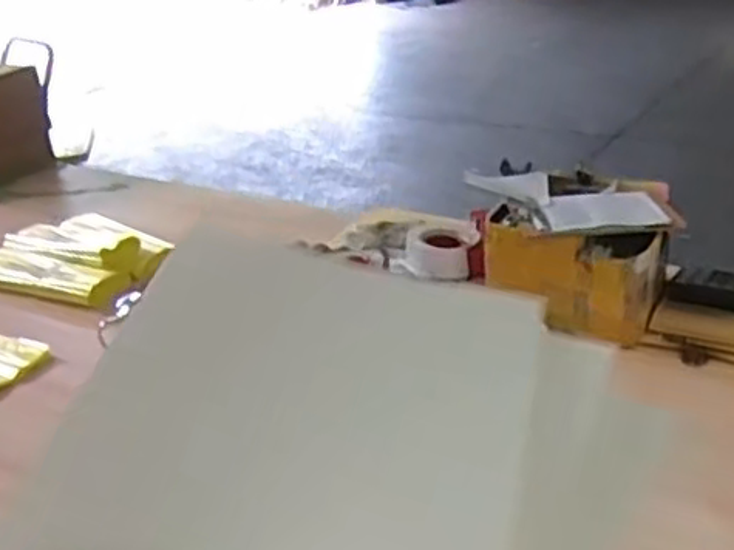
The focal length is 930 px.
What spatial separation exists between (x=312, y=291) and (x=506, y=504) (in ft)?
0.72

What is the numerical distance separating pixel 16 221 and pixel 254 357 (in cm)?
161.7

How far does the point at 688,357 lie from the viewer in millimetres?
1311

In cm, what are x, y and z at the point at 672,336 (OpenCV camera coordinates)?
(43.8, 8.8, 136.2)

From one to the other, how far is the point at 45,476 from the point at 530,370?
12.10 inches

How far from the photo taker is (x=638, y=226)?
1.31m

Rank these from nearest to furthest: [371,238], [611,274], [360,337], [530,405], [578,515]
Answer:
[578,515], [530,405], [360,337], [611,274], [371,238]

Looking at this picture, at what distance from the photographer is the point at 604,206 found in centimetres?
136.7

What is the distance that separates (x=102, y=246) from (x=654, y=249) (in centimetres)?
93.5

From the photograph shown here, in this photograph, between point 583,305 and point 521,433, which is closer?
point 521,433

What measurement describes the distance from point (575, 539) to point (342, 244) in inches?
44.34

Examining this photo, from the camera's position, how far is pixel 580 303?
1.33 meters

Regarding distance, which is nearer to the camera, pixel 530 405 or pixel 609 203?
pixel 530 405

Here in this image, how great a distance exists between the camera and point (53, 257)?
1671 millimetres

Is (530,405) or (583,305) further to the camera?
(583,305)

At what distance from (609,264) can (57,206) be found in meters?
1.33

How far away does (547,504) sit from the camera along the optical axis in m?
0.53

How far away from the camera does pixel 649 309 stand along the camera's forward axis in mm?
1374

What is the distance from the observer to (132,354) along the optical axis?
0.59 metres

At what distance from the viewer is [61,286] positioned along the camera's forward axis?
5.317 feet

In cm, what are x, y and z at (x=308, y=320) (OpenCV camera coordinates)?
(-4.1, 3.2, 65.1)

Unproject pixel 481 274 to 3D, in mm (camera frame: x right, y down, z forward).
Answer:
(178, -1, 1470)

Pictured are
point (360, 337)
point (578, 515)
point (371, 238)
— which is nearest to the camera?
point (578, 515)
